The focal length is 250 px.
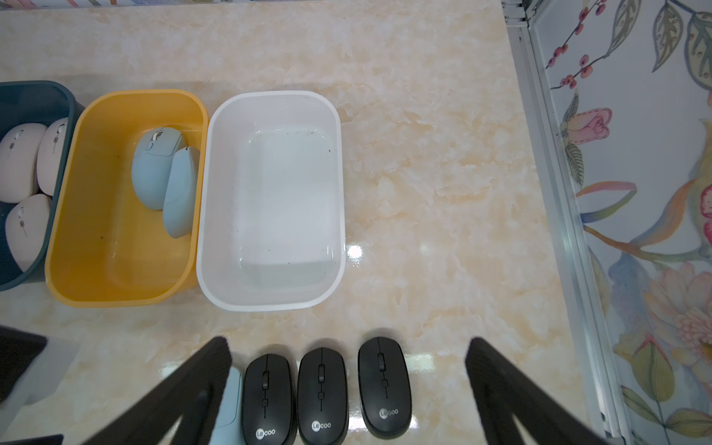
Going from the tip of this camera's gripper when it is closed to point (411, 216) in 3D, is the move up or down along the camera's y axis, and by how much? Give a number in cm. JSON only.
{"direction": "up", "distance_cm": 4.8}

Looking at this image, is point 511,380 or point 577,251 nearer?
point 511,380

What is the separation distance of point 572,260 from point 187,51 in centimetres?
67.2

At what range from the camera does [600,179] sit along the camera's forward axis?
0.365 meters

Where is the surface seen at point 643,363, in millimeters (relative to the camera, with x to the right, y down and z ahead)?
(380, 180, 320)

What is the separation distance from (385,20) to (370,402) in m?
0.522

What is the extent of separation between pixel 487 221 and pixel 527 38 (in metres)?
0.345

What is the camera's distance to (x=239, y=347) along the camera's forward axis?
31.2 cm

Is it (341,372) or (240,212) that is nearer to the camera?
(341,372)

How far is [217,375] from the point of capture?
0.089 meters

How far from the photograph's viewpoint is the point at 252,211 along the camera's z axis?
1.139ft

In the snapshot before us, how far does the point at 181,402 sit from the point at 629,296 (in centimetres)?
50.3

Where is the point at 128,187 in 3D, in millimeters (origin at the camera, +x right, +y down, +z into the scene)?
(-313, -36, 355)

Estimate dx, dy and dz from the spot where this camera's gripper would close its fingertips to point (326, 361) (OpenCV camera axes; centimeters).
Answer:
(-2.5, 11.1, 19.7)

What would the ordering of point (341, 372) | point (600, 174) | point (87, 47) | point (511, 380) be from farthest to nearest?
point (87, 47)
point (600, 174)
point (341, 372)
point (511, 380)

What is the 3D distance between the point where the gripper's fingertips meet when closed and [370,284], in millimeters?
239

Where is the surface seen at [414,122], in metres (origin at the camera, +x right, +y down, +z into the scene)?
(0.101, -0.131, 0.380)

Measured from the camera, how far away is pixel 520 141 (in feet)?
1.223

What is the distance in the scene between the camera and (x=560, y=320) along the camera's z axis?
31.9 cm

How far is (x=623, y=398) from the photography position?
1.099 ft

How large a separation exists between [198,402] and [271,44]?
0.464m

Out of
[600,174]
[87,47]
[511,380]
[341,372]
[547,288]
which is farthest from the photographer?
[87,47]

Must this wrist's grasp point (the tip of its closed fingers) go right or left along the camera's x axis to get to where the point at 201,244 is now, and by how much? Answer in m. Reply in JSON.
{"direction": "left", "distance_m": 0.162}

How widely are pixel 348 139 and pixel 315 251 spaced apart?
16.3 centimetres

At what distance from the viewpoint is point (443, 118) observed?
382 mm

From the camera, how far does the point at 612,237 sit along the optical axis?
352mm

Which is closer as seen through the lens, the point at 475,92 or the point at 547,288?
the point at 547,288
